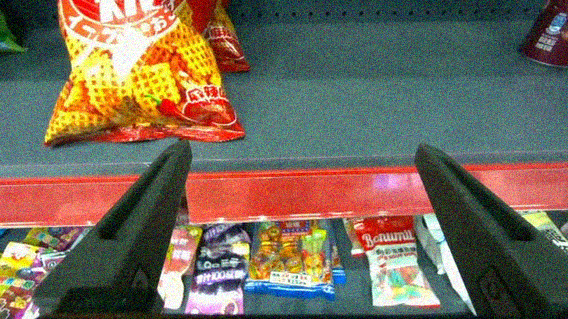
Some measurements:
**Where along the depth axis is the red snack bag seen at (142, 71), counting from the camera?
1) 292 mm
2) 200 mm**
2

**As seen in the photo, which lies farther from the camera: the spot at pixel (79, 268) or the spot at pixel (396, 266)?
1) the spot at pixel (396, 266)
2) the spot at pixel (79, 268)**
1

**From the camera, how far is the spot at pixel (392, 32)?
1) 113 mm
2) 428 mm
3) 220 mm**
2

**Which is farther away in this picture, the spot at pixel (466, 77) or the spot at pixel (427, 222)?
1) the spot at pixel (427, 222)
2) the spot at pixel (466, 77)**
1

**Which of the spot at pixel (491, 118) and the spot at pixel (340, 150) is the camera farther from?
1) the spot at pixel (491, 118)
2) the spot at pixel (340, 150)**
1

